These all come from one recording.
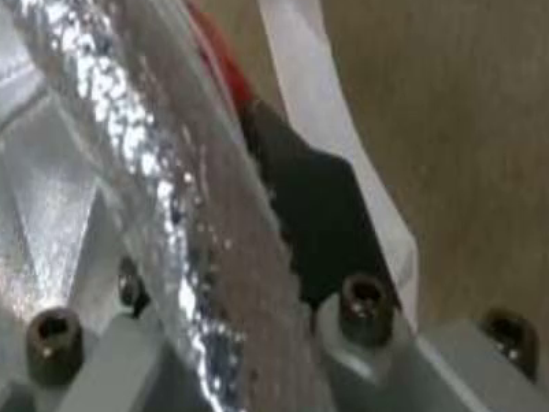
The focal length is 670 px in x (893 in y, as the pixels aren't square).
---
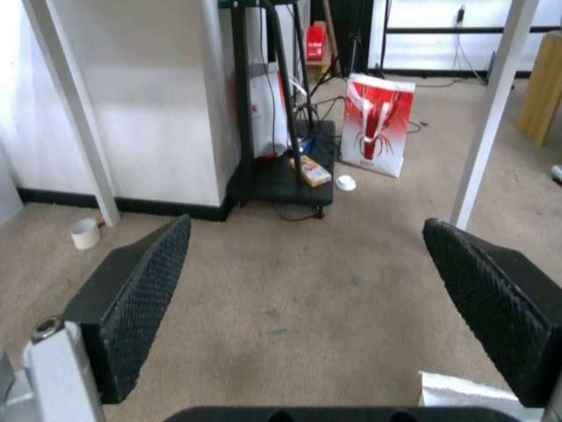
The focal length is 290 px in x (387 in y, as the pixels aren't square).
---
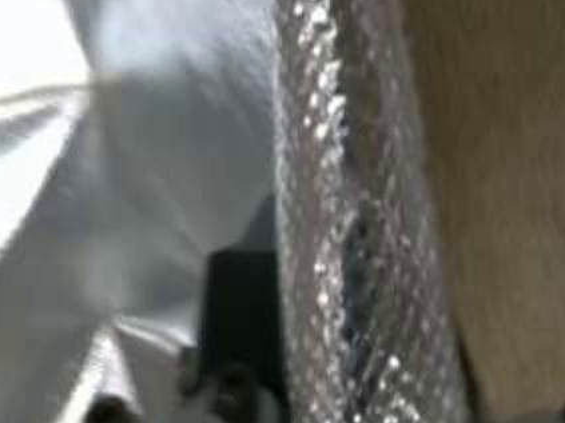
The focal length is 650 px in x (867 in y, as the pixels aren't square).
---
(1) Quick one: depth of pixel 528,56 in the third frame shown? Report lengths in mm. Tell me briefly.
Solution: About 406 mm.
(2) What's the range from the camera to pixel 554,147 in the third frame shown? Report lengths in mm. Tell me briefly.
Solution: I'd estimate 402 mm.
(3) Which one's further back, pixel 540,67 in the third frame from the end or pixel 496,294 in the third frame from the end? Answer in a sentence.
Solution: Pixel 540,67 in the third frame from the end, it's more distant.
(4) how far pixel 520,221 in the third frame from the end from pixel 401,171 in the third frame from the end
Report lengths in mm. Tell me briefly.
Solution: That's roughly 116 mm.
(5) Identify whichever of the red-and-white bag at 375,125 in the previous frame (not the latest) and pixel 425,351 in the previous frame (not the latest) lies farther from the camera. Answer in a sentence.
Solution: The red-and-white bag at 375,125 in the previous frame (not the latest), it's more distant.
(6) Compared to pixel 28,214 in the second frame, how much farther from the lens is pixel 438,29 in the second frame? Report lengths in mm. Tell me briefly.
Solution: I'd say 1136 mm.
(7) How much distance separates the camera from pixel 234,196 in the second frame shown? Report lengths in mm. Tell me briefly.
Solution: Maybe 1122 mm.
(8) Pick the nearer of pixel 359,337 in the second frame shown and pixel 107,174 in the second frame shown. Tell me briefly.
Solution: Pixel 359,337 in the second frame shown is closest.
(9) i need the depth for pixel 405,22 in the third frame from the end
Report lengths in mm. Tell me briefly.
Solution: 775 mm from the camera.
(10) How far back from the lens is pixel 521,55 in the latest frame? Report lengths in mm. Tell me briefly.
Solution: Its depth is about 405 mm.
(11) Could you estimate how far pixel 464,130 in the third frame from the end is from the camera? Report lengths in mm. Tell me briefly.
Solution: 724 mm.
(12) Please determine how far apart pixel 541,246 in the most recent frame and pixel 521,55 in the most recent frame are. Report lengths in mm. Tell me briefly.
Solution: Roughly 89 mm in a straight line.
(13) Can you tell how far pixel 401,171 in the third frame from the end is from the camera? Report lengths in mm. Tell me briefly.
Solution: Its depth is about 700 mm.
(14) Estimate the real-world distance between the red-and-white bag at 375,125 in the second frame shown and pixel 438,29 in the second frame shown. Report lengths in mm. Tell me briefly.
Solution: roughly 1598 mm
